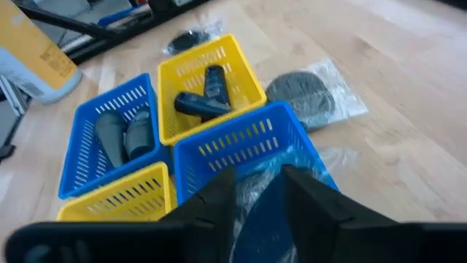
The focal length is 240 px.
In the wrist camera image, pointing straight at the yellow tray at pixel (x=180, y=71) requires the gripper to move up.
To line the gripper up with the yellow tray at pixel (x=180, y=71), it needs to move 8.8 cm to the left.
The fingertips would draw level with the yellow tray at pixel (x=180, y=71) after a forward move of 24.8 cm.
